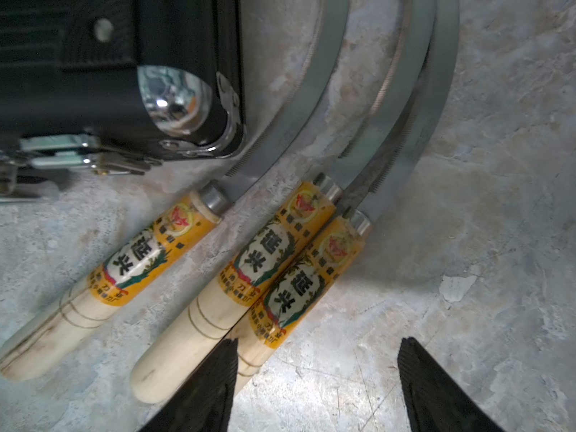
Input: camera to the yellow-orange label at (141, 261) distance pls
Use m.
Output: 0.13 m.
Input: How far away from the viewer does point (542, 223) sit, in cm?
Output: 12 cm.
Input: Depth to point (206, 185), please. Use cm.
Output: 13 cm.
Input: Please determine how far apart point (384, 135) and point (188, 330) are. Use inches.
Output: 5 in.
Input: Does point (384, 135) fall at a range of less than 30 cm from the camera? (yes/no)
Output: Yes.
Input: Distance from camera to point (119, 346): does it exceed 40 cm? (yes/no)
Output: No.
